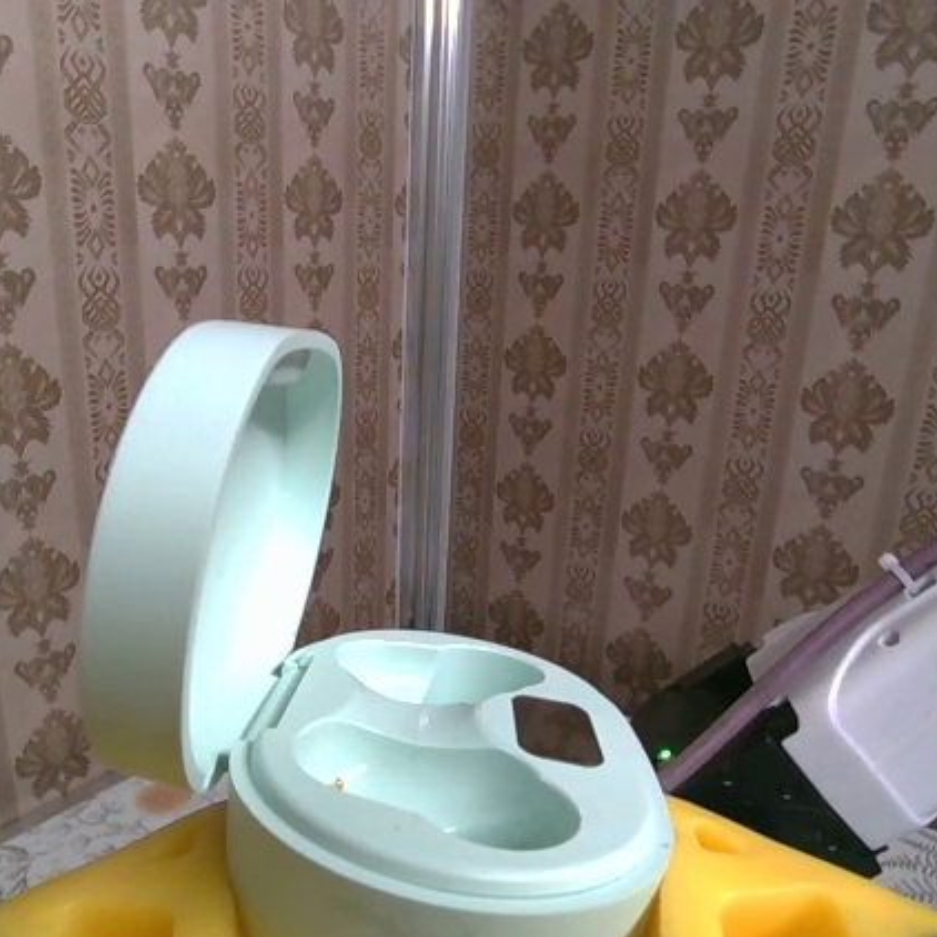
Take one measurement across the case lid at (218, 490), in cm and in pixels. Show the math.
Physical size ≈ 4.6 cm
Endpoints: (147, 776), (260, 326)
Apparent size = √((260 - 147)² + (776 - 326)²) = 464 px
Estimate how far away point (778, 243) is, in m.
0.673
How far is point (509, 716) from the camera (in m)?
0.088
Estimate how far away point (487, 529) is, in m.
0.915
